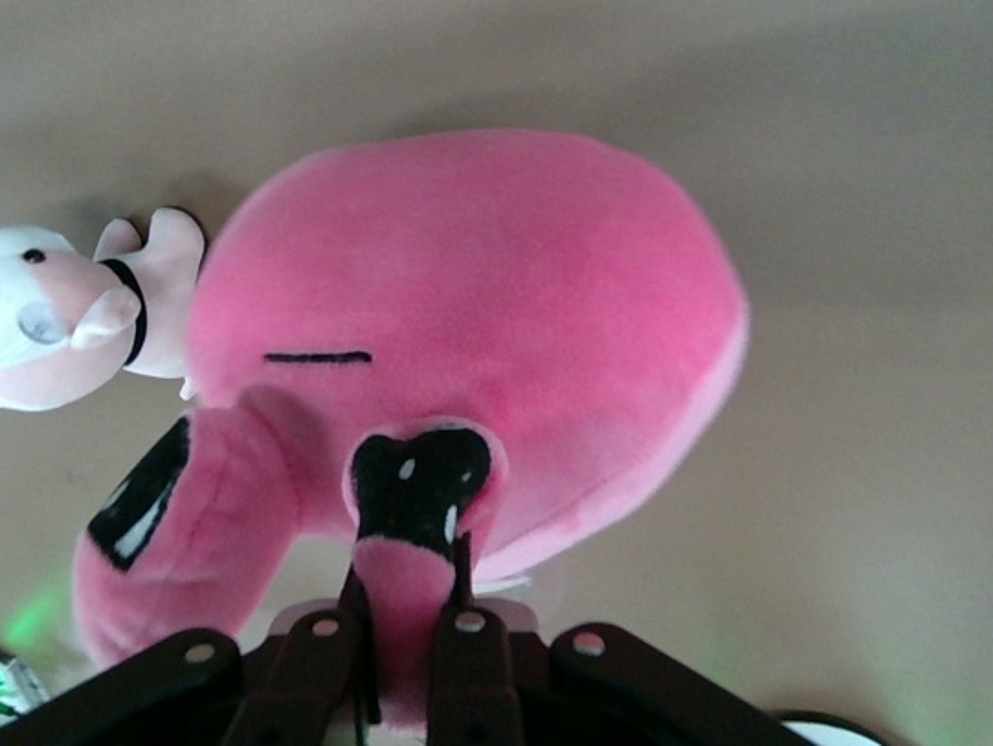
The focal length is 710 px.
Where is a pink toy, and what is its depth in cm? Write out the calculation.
Position in the image: (479, 333)
Edge pixels: (190, 327), (615, 520)
Size in pixels = √((615 − 190)² + (520 − 327)²) = 467 px
True size ≈ 13.1 cm
Depth = focal length × true size ÷ size in pixels = 710 × 13.1 ÷ 467 = 19.9 cm
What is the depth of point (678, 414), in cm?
19.4
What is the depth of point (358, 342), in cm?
18.7
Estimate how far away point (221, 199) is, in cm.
50.2
